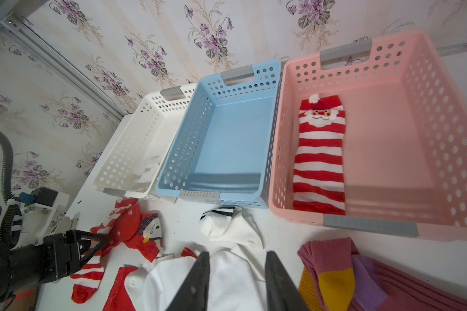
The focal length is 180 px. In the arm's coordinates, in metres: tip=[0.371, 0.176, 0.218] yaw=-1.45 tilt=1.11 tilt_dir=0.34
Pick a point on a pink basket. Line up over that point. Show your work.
Pink basket: pixel (433, 138)
Where the gripper would land: (293, 280)
Error right in the picture: about 0.216 m
Error up in the picture: about 0.151 m
Picture right, in the arm's axes = (cos(yaw), sin(yaw)) = (cos(-1.45), sin(-1.45)) = (0.121, -0.993)
Picture up, in the arm's axes = (-sin(yaw), cos(yaw)) = (0.993, 0.121)
Move = error right * picture right + error up * picture up = 0.216 * (0.121, -0.993) + 0.151 * (0.993, 0.121) = (0.176, -0.196) m
New position = tip + move = (0.371, 0.176) + (0.176, -0.196) = (0.547, -0.020) m
Distance to move = sqrt(0.176^2 + (-0.196)^2) = 0.263 m
Lined up before the move (within 0.02 m)? 0.263 >= 0.02, so no
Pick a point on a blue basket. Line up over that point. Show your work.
Blue basket: pixel (187, 144)
Where the gripper would land: (293, 280)
Error right in the picture: about -0.187 m
Error up in the picture: about 0.245 m
Picture right, in the arm's axes = (cos(yaw), sin(yaw)) = (cos(-1.45), sin(-1.45)) = (0.121, -0.993)
Picture up, in the arm's axes = (-sin(yaw), cos(yaw)) = (0.993, 0.121)
Move = error right * picture right + error up * picture up = -0.187 * (0.121, -0.993) + 0.245 * (0.993, 0.121) = (0.221, 0.215) m
New position = tip + move = (0.371, 0.176) + (0.221, 0.215) = (0.592, 0.391) m
Distance to move = sqrt(0.221^2 + 0.215^2) = 0.308 m
Lined up before the move (within 0.02 m)? 0.308 >= 0.02, so no
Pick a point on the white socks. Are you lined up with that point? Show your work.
White socks: pixel (226, 276)
Where the gripper would land: (293, 280)
Error right in the picture: about -0.098 m
Error up in the picture: about 0.004 m
Picture right, in the arm's axes = (cos(yaw), sin(yaw)) = (cos(-1.45), sin(-1.45)) = (0.121, -0.993)
Picture up, in the arm's axes = (-sin(yaw), cos(yaw)) = (0.993, 0.121)
Move = error right * picture right + error up * picture up = -0.098 * (0.121, -0.993) + 0.004 * (0.993, 0.121) = (-0.008, 0.098) m
New position = tip + move = (0.371, 0.176) + (-0.008, 0.098) = (0.363, 0.274) m
Distance to move = sqrt((-0.008)^2 + 0.098^2) = 0.098 m
Lined up (within 0.02 m)? 0.098 >= 0.02, so no
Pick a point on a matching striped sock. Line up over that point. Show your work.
Matching striped sock: pixel (318, 155)
Where the gripper would land: (293, 280)
Error right in the picture: about 0.074 m
Error up in the picture: about 0.170 m
Picture right, in the arm's axes = (cos(yaw), sin(yaw)) = (cos(-1.45), sin(-1.45)) = (0.121, -0.993)
Picture up, in the arm's axes = (-sin(yaw), cos(yaw)) = (0.993, 0.121)
Move = error right * picture right + error up * picture up = 0.074 * (0.121, -0.993) + 0.170 * (0.993, 0.121) = (0.178, -0.053) m
New position = tip + move = (0.371, 0.176) + (0.178, -0.053) = (0.549, 0.123) m
Distance to move = sqrt(0.178^2 + (-0.053)^2) = 0.186 m
Lined up before the move (within 0.02 m)? 0.186 >= 0.02, so no
